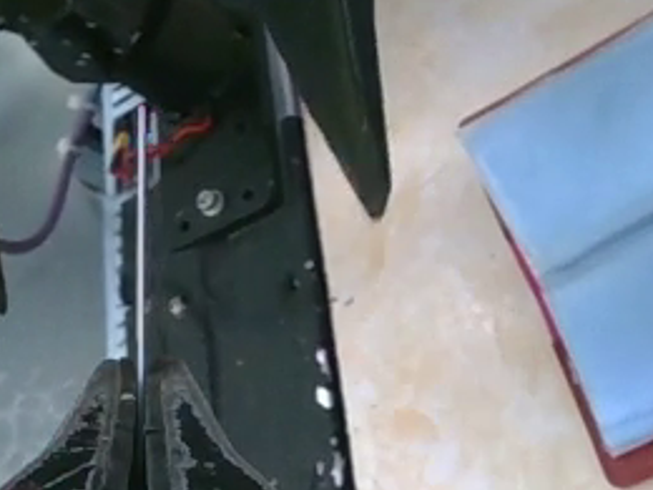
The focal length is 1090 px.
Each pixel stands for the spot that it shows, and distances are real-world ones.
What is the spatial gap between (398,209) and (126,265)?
0.163 m

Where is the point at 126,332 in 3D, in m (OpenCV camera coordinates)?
(-0.104, 0.045, 0.551)

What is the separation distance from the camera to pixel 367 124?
23.0cm

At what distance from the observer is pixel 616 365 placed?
391 millimetres

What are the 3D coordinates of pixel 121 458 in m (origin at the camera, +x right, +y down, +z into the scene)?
(-0.020, 0.021, 0.104)

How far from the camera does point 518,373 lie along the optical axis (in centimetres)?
42.5

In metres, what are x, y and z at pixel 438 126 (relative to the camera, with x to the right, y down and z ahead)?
(0.047, -0.052, 0.485)

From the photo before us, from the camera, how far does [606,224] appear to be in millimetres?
410

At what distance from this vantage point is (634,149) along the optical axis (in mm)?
411

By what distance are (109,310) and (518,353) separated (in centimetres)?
23.1

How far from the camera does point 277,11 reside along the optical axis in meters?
0.253

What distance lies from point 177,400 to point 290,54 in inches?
5.64

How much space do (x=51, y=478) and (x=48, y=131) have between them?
582 mm

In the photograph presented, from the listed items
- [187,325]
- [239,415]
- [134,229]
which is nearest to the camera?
[239,415]

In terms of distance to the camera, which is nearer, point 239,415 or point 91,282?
point 239,415

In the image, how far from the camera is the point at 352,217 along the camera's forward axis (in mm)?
496

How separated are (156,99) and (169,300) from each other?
0.103 metres

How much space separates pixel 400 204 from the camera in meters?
0.483

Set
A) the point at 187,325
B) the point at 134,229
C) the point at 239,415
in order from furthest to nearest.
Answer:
the point at 134,229, the point at 187,325, the point at 239,415

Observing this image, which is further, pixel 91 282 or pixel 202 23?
pixel 91 282

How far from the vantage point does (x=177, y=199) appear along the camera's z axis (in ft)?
1.824

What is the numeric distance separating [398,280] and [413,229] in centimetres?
2.3
